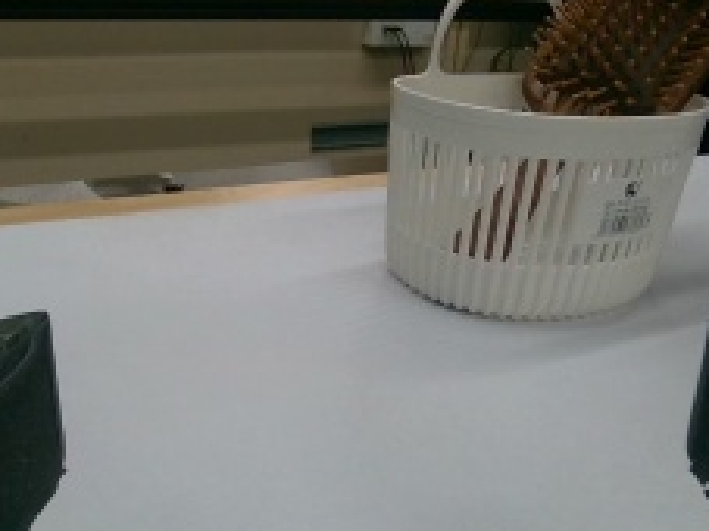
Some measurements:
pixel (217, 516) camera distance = 20.5cm
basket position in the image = (545, 204)
